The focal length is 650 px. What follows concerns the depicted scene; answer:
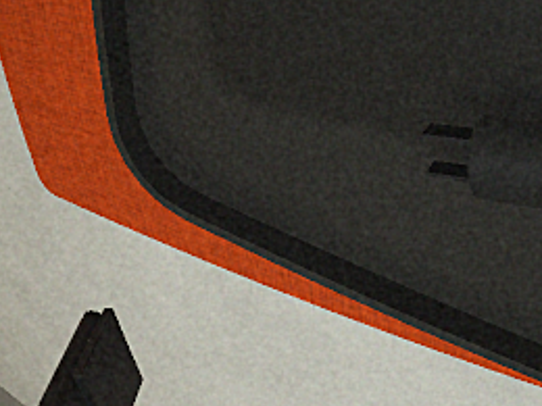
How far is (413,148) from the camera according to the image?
196 mm

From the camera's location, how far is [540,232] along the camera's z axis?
18.6 cm

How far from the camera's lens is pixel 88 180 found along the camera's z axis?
1.078ft

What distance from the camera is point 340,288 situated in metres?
0.238

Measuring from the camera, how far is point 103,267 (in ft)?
1.250

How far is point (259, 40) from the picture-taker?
0.206 m

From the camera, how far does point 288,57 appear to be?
20.3 centimetres
